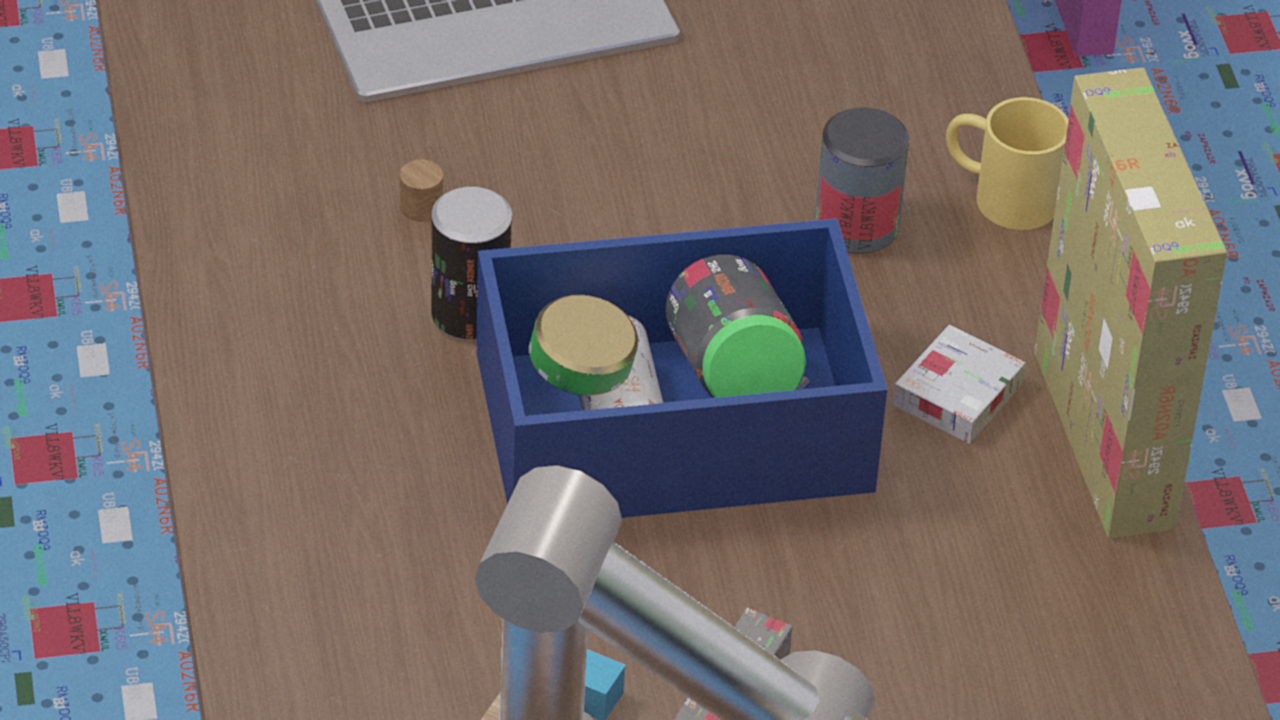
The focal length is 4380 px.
viewer distance to the mug seen at [1016, 161]	3.74 m
estimated 3D distance, the block seen at [602, 685] to the cylinder seen at [420, 189]	0.57 m
the block seen at [602, 685] range from camera	3.37 m
camera range to pixel [460, 289]	3.63 m
the cylinder seen at [420, 189] distance from lens	3.75 m
the mug seen at [1016, 161] distance from the can seen at [456, 254]	0.50 m
